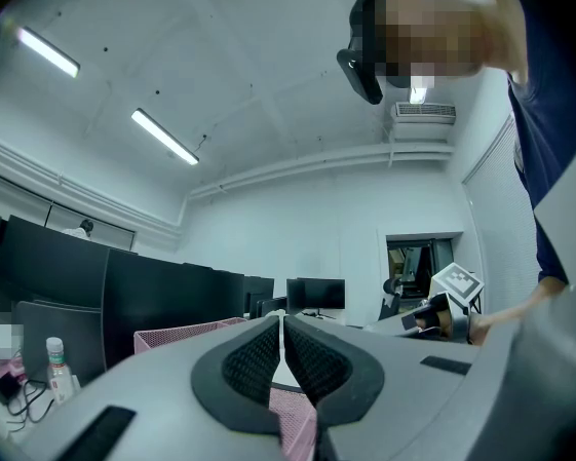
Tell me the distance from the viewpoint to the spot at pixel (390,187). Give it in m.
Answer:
Roughly 2.002 m from the viewpoint.
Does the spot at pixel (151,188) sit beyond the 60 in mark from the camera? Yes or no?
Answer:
Yes
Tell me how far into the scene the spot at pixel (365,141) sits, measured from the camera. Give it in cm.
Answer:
Estimated at 225.2 cm.
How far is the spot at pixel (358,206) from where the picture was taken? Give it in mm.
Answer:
2063 mm from the camera.
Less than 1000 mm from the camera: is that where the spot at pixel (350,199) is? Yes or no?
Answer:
No
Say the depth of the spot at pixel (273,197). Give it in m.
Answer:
Its depth is about 2.579 m.
